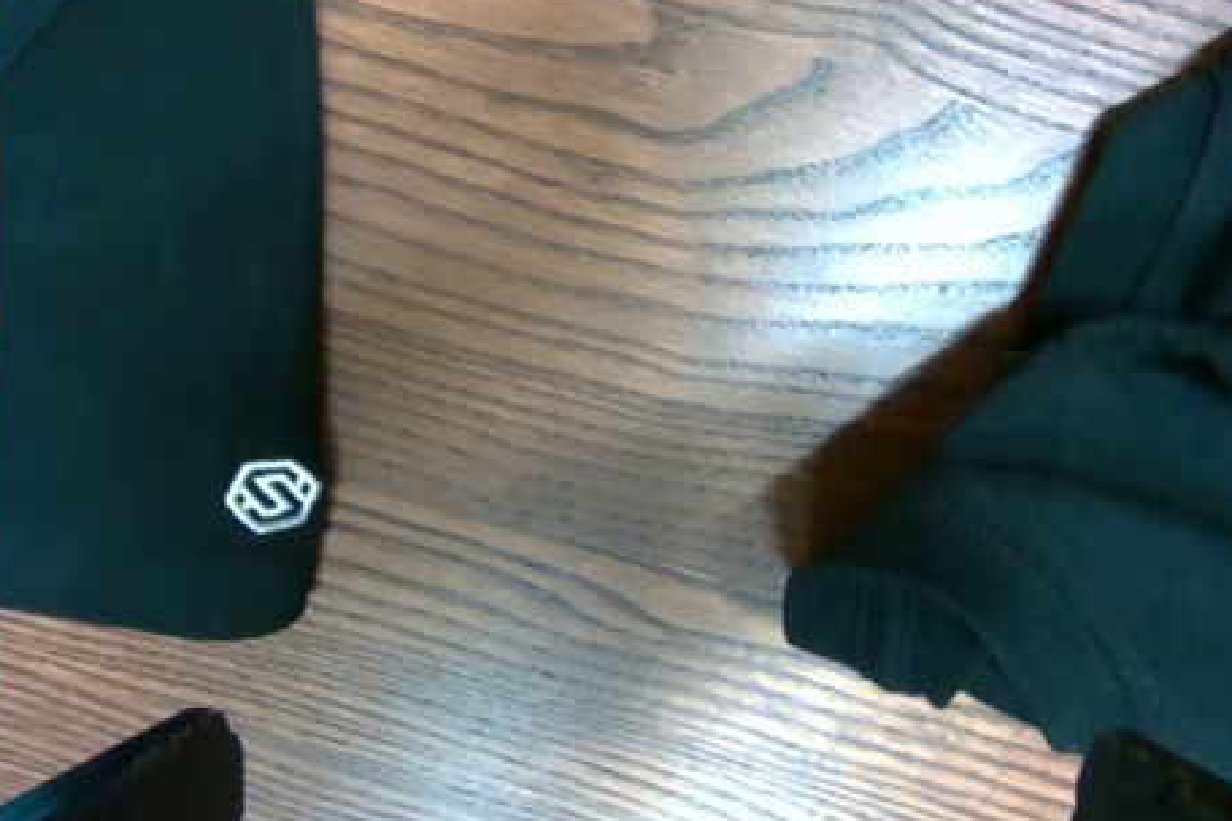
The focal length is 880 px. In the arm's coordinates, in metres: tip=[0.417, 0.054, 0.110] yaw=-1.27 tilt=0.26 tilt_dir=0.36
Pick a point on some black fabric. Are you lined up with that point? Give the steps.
Black fabric: at (149, 55)
Going straight down, the gripper lands at: (672, 499)
Error right in the picture ≈ -0.114 m
Error up in the picture ≈ 0.098 m
Picture right, in the arm's axes = (cos(yaw), sin(yaw)) = (cos(-1.27), sin(-1.27)) = (0.296, -0.955)
Picture up, in the arm's axes = (-sin(yaw), cos(yaw)) = (0.955, 0.296)
Move = error right * picture right + error up * picture up = -0.114 * (0.296, -0.955) + 0.098 * (0.955, 0.296) = (0.060, 0.138) m
Goal = tip + move = (0.417, 0.054) + (0.060, 0.138) = (0.477, 0.192) m
Length of the move = sqrt(0.060^2 + 0.138^2) = 0.150 m
Lined up (within 0.02 m)? 0.150 >= 0.02, so no
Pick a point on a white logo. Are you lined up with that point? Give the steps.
White logo: at (274, 490)
Going straight down, the gripper lands at: (672, 499)
Error right in the picture ≈ -0.091 m
Error up in the picture ≈ 0.004 m
Picture right, in the arm's axes = (cos(yaw), sin(yaw)) = (cos(-1.27), sin(-1.27)) = (0.296, -0.955)
Picture up, in the arm's axes = (-sin(yaw), cos(yaw)) = (0.955, 0.296)
Move = error right * picture right + error up * picture up = -0.091 * (0.296, -0.955) + 0.004 * (0.955, 0.296) = (-0.023, 0.088) m
Goal = tip + move = (0.417, 0.054) + (-0.023, 0.088) = (0.394, 0.142) m
Length of the move = sqrt((-0.023)^2 + 0.088^2) = 0.091 m
Lined up (within 0.02 m)? 0.091 >= 0.02, so no
